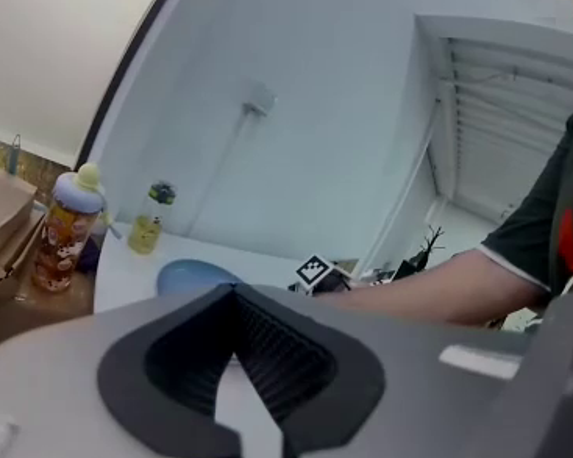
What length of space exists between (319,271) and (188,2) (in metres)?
0.669

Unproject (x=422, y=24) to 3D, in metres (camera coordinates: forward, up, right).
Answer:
(1.136, 1.255, 0.990)

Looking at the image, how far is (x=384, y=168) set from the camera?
64.64 inches

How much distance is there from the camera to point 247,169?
2.560ft

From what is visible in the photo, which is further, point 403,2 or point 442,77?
point 442,77

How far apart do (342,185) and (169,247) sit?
0.997 meters

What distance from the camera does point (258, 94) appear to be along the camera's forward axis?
641 mm

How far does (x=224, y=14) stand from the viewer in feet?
1.429

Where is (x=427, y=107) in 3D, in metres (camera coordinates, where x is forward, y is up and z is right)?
(1.845, 1.002, 1.309)

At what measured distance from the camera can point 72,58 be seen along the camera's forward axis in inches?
16.11

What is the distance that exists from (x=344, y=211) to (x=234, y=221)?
2.702ft

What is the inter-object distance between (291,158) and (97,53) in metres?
0.804

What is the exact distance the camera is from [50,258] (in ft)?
0.866

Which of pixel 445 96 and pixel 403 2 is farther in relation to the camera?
pixel 445 96

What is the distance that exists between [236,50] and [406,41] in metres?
1.267

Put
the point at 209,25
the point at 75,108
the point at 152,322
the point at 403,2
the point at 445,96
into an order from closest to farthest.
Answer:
the point at 152,322 < the point at 209,25 < the point at 75,108 < the point at 403,2 < the point at 445,96

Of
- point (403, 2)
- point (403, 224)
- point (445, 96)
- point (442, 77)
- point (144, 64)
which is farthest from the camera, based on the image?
point (403, 224)

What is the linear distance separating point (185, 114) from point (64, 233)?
16.60 inches

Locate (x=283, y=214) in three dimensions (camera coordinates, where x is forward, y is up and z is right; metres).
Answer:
(1.055, 0.061, -0.013)

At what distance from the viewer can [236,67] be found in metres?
0.551

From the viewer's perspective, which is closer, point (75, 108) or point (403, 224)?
point (75, 108)

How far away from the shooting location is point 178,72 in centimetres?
44.1

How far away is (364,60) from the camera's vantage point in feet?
3.046
